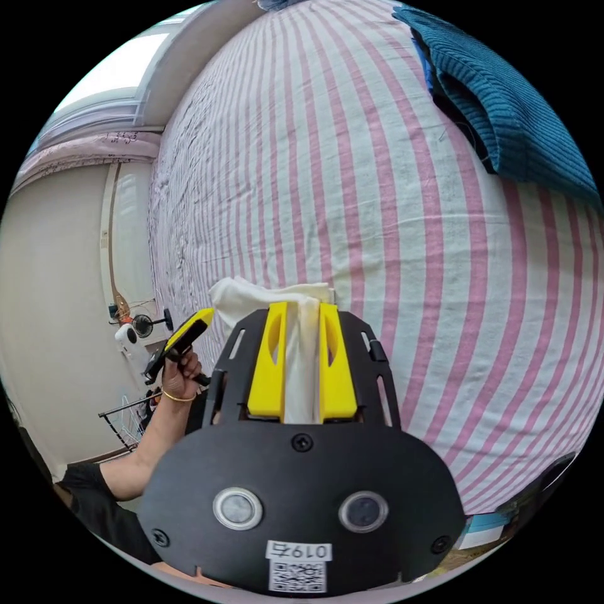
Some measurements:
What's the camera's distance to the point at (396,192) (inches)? 4.8
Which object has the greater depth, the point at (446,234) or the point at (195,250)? point at (195,250)
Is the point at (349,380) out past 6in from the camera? no
